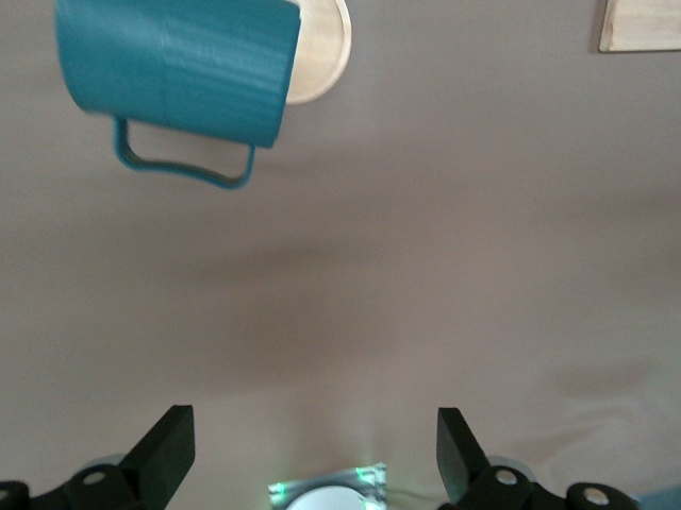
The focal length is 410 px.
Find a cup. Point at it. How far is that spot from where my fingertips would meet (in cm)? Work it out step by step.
Where the fingertips would meet: at (317, 415), depth: about 16.4 cm
Cup: at (177, 64), depth: about 26.1 cm
Ahead = object depth - fingertip depth = 26.1 - 16.4 = 9.7 cm
Right of the fingertips: about -9.6 cm
Down from the fingertips: about -18.7 cm
Straight-line distance = sqrt(ahead^2 + right^2 + down^2) = sqrt(9.7^2 + (-9.6)^2 + (-18.7)^2) = 23.2 cm
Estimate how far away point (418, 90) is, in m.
0.477
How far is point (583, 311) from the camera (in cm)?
65.9
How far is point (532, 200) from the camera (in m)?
0.562
